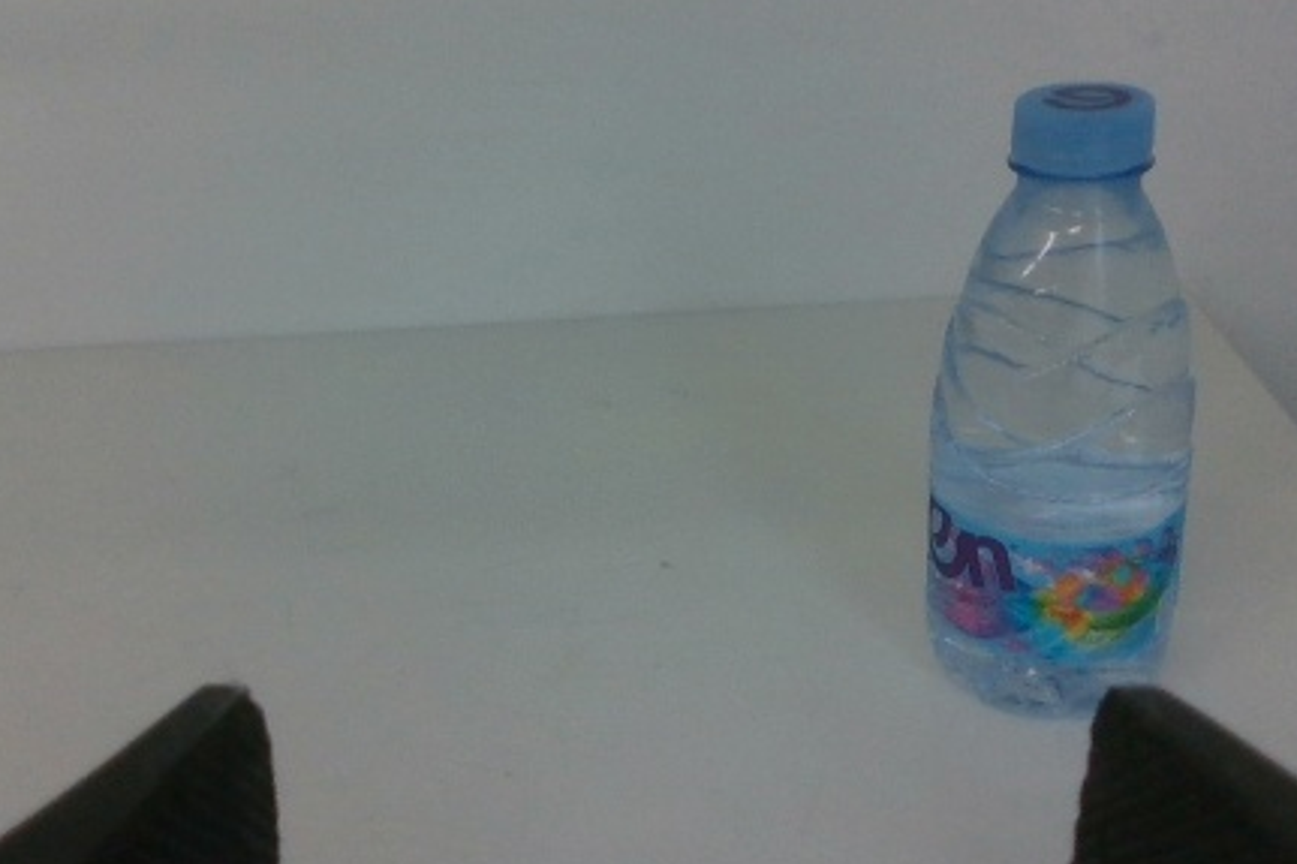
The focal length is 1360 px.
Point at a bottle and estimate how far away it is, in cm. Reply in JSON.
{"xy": [1066, 386], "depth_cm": 33.5}
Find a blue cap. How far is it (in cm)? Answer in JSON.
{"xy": [1084, 121], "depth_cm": 31.3}
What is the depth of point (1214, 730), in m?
0.10
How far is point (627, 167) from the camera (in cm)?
62.1
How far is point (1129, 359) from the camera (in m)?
0.33
